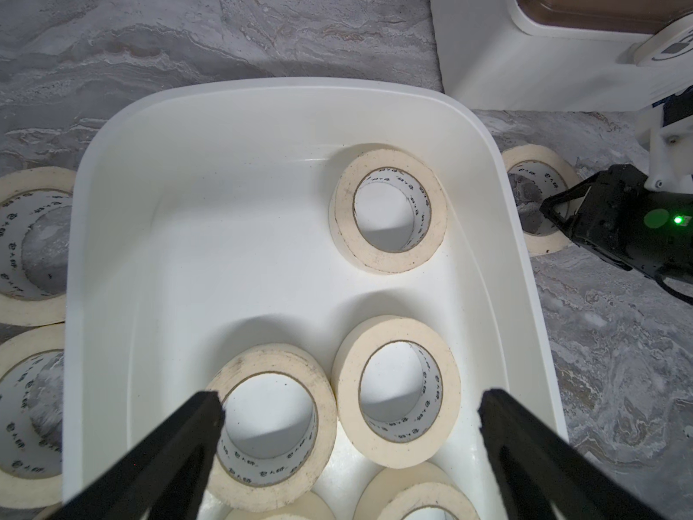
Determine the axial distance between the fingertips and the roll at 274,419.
11 cm

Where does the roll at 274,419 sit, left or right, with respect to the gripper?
Left

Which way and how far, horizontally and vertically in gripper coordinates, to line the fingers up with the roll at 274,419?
Left by 7 cm, down by 16 cm

